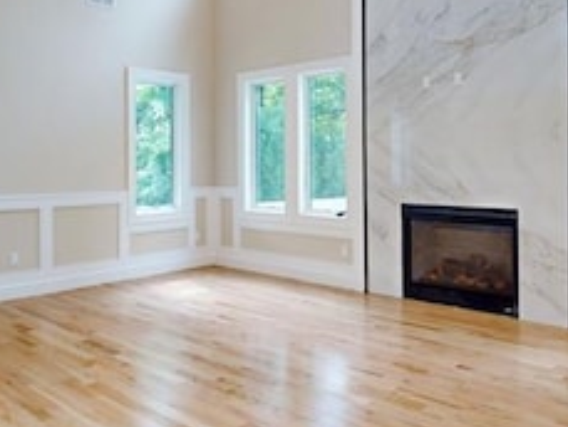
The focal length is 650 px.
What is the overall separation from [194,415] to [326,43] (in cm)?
431

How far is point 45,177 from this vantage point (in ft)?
20.4

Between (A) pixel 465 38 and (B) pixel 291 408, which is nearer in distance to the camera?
(B) pixel 291 408

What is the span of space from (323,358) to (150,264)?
3.35 meters

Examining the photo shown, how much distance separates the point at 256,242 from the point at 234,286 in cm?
90

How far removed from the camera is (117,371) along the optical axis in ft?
13.3

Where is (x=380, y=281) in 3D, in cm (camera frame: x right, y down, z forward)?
(91, 62, 627)

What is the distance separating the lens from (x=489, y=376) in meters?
3.96

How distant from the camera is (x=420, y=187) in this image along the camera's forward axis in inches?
234

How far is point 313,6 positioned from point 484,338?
12.3 ft

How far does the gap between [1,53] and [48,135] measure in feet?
2.84

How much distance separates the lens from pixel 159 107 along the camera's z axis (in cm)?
727

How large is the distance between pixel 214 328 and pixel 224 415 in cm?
167

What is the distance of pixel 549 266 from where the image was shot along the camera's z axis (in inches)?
202

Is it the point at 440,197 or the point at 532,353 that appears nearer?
the point at 532,353

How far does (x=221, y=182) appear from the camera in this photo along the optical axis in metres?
7.70

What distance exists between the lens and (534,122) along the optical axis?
16.9 ft

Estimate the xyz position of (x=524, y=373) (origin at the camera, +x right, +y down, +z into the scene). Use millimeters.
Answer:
(1429, 934, 4010)

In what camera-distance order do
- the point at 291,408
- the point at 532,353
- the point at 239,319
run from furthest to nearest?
1. the point at 239,319
2. the point at 532,353
3. the point at 291,408

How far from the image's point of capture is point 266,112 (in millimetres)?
7297

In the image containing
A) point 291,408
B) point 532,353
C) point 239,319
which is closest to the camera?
point 291,408

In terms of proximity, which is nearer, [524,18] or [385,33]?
[524,18]

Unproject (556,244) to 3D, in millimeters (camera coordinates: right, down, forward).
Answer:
(2097, 219, 5099)
